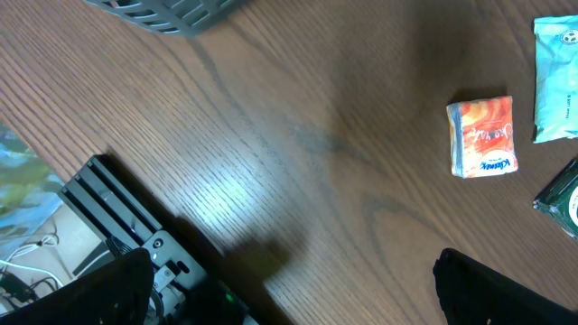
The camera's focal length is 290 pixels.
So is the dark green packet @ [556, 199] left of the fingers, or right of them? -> right
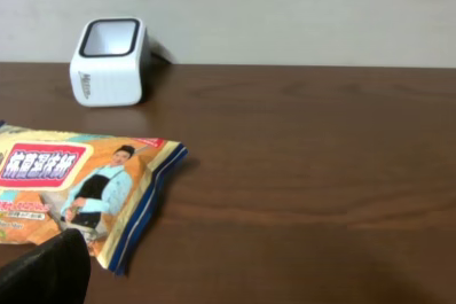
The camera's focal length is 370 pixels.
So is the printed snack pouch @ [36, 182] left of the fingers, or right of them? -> left
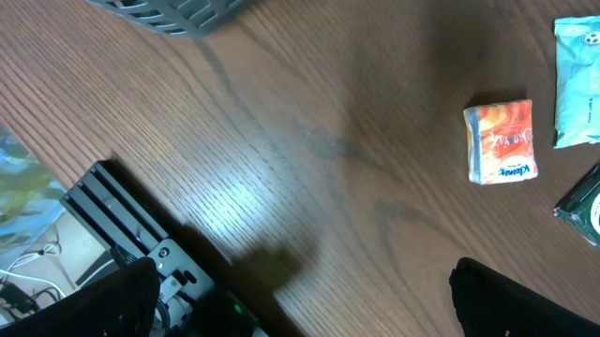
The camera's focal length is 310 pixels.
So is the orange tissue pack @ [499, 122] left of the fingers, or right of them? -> right
